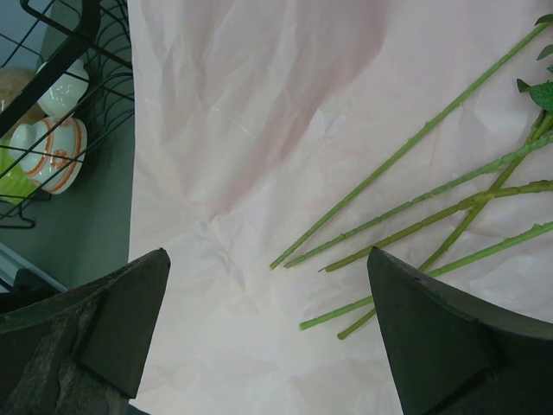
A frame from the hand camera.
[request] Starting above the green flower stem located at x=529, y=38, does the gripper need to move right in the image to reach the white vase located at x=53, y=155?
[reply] No
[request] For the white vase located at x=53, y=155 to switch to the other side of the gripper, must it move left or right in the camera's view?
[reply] Right
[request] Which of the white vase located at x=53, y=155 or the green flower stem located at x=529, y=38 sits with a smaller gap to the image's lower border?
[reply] The white vase
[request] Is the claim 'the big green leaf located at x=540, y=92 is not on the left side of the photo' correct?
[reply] Yes
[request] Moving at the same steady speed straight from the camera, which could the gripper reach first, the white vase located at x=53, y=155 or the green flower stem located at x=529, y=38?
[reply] The green flower stem
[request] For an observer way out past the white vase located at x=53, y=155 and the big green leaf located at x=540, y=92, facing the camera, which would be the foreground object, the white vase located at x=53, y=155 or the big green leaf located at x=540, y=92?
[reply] The white vase
